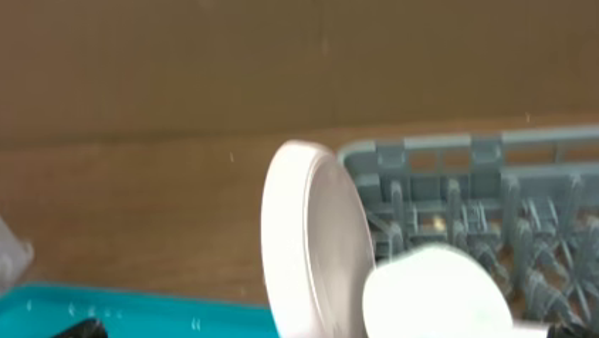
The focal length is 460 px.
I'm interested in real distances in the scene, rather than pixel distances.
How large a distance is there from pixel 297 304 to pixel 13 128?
0.782 meters

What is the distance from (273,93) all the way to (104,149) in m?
0.318

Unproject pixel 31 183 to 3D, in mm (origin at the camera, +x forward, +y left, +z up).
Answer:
(760, 426, -24)

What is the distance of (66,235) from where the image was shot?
25.13 inches

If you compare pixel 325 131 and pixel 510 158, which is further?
pixel 325 131

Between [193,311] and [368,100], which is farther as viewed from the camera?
[368,100]

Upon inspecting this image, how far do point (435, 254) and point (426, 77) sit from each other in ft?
1.171

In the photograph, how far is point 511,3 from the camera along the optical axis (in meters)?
0.540

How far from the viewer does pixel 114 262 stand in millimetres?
574

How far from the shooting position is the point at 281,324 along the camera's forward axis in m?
0.267

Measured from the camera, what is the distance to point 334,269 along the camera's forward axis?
1.039ft

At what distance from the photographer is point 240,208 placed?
1.963 feet

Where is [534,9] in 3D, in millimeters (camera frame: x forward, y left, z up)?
(539, -284, 193)

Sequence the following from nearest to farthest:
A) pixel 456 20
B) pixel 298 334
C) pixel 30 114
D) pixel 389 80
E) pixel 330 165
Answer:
pixel 298 334 < pixel 330 165 < pixel 456 20 < pixel 389 80 < pixel 30 114

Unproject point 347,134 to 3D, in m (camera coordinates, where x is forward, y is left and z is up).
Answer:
(0.675, -0.071, 0.051)

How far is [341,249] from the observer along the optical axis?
339 mm

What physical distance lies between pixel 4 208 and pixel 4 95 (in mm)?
202

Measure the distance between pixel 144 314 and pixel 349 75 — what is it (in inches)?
15.66

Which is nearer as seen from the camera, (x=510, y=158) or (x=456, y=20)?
(x=510, y=158)

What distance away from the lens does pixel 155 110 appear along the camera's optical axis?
2.466 feet

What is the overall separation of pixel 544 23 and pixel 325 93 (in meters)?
0.297

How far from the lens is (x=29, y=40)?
0.713m

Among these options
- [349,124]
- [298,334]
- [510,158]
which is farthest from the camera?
[349,124]
